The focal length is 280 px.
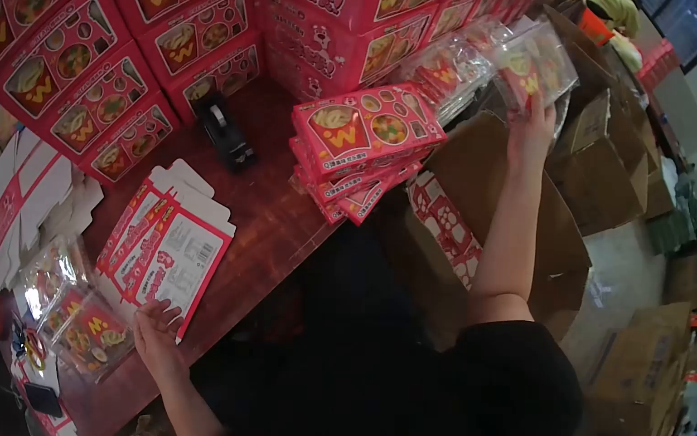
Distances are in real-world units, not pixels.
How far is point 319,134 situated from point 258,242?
0.20 m

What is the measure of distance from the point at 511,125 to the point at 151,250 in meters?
0.63

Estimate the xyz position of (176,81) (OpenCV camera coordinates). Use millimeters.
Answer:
(-295, -240, 374)

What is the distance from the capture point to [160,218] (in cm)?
41.8

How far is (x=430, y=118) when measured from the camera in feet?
1.33

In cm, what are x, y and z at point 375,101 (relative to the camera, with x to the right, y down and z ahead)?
(4.5, -18.3, 41.3)

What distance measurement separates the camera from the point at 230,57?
0.42 m

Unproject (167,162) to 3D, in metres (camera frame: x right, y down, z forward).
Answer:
(-0.363, -0.113, 0.467)

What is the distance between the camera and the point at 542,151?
317 mm

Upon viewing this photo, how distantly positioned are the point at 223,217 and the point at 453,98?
468 millimetres

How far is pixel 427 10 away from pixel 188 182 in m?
0.52

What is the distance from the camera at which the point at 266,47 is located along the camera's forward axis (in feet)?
1.52

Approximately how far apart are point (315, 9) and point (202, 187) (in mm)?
357

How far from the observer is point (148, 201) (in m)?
0.42

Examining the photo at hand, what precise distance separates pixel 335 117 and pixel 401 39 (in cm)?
17.6

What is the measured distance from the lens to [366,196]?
0.44m

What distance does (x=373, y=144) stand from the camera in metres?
0.38

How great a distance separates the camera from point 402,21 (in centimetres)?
32.5
